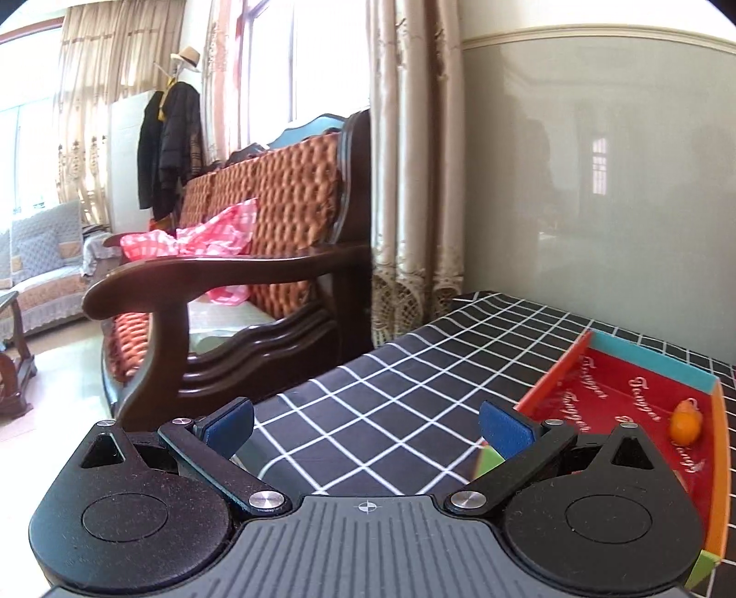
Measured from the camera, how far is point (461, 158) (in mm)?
567

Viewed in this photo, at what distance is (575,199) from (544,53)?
0.977ft

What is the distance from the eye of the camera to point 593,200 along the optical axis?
0.468 meters

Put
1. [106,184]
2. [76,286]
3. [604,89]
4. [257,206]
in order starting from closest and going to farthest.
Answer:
[604,89]
[257,206]
[76,286]
[106,184]

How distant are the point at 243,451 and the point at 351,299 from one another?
52.0 cm

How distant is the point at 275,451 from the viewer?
0.244 meters

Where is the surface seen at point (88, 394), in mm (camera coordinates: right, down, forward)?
(-1193, 328, 1082)

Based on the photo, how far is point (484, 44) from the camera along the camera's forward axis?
0.510 meters

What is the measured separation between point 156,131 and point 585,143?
86.43 inches

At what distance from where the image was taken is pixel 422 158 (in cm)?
55.6

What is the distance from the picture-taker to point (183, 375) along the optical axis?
0.528 metres

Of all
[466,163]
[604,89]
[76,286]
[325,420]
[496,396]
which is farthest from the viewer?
[76,286]

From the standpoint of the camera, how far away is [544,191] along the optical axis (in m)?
0.531

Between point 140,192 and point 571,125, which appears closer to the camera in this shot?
point 571,125

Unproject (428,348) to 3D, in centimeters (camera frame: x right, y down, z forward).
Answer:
(7.4, 3.8, 41.0)

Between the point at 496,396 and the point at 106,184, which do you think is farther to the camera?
the point at 106,184

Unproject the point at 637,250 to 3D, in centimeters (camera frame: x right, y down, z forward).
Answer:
(44.5, -11.1, 42.8)

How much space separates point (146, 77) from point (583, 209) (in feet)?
11.691

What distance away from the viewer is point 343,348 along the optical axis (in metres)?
0.771

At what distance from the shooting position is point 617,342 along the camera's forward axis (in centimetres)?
28.9

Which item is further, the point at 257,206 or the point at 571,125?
the point at 257,206

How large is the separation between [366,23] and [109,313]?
77.8cm

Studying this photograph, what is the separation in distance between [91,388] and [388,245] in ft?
4.641
